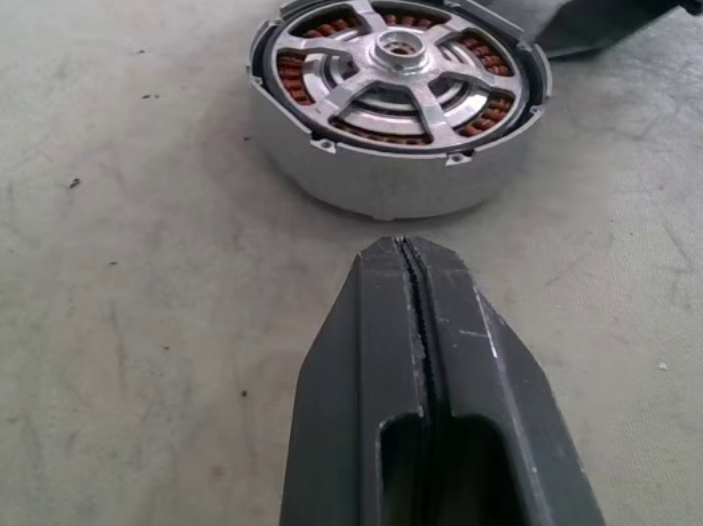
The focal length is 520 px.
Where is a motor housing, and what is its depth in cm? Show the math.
Position in the image: (396, 107)
Edge pixels: (255, 102), (544, 102)
Apparent size = 544 - 255 = 289 px
Actual size: about 8.7 cm
Distance from the camera = focal length * actual size / apparent size = 520 * 8.7 / 289 = 15.7 cm
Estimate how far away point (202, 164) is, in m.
0.155
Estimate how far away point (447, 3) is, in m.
0.189
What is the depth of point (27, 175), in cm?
14.8
